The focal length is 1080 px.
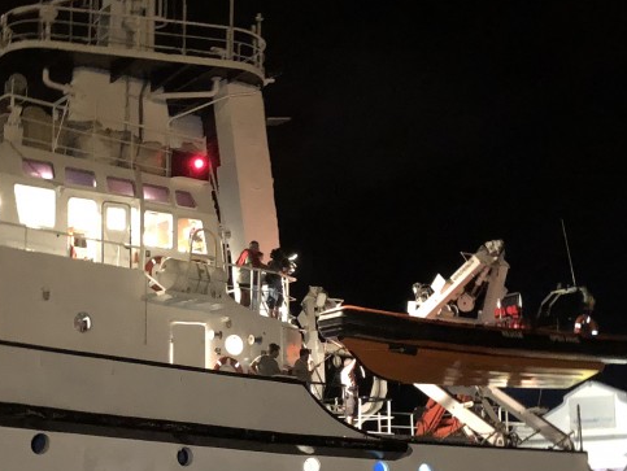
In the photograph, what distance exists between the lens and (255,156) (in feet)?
50.6

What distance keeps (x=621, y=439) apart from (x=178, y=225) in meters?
21.0

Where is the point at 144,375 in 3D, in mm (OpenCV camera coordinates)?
(-1785, 1484, 11247)

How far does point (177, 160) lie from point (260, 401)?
12.4 ft

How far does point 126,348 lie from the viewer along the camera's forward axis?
11.8 m

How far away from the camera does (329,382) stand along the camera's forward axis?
14647 millimetres

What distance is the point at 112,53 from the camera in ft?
46.2

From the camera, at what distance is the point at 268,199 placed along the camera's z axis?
1540 centimetres

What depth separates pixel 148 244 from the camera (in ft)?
43.2

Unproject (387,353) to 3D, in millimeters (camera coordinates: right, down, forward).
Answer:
(982, 1610, 14844)

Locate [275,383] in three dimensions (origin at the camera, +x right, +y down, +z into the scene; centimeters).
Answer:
(-44, 169, 1230)

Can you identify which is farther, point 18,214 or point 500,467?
point 500,467

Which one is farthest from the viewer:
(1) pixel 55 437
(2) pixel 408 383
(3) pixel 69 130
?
(2) pixel 408 383

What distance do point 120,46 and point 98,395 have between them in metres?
5.43

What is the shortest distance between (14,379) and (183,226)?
3670 mm

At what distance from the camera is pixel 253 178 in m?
15.3

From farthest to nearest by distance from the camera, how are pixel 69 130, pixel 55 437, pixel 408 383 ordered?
pixel 408 383 > pixel 69 130 > pixel 55 437

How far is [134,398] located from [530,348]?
6828mm

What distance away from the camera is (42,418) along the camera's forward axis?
10.3 m

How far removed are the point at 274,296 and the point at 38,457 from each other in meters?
4.23

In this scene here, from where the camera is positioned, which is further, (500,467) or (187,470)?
(500,467)

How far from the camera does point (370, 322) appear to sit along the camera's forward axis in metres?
14.4

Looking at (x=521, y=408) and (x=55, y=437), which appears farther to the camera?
(x=521, y=408)
